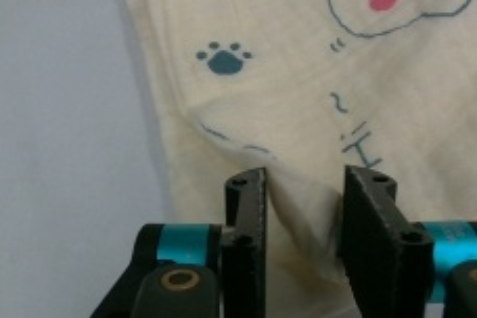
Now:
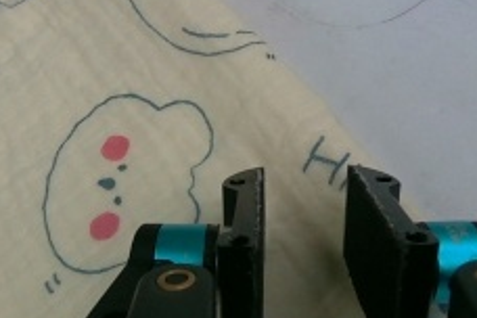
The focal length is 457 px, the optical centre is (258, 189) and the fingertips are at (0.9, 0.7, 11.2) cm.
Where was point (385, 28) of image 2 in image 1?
out of view
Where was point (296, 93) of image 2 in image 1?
out of view
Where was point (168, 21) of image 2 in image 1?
out of view
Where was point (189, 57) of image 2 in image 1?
out of view
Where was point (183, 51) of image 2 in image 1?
out of view
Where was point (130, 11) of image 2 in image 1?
out of view
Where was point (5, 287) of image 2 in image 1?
[291, 46]
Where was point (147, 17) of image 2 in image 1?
out of view
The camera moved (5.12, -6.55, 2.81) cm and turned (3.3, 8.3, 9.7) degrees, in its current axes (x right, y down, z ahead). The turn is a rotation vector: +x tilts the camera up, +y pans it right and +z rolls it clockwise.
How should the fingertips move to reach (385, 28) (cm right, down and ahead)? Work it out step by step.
Match in image 1: out of view, so can't triangulate
Estimated depth ≈ 13.8 cm
Right of the camera = (x - centre x) · depth / focal length = (385 - 258) · 13.8 / 457 = 3.8 cm
Down from the camera = (y - centre y) · depth / focal length = (28 - 189) · 13.8 / 457 = -4.9 cm
From the fingertips = (right, down, depth) - fingertips = (3.8, -4.9, 13.8) - (0.9, 0.7, 11.2) = (2.9, -5.6, 2.6) cm
If I closed now, would that point be between the fingertips? no
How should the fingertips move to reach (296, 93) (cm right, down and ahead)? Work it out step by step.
Match in image 1: out of view, so can't triangulate
Estimated depth ≈ 12.6 cm
Right of the camera = (x - centre x) · depth / focal length = (296 - 258) · 12.6 / 457 = 1.0 cm
Down from the camera = (y - centre y) · depth / focal length = (93 - 189) · 12.6 / 457 = -2.6 cm
From the fingertips = (right, down, depth) - fingertips = (1.0, -2.6, 12.6) - (0.9, 0.7, 11.2) = (0.1, -3.3, 1.4) cm
If I closed now, would that point be between the fingertips? no
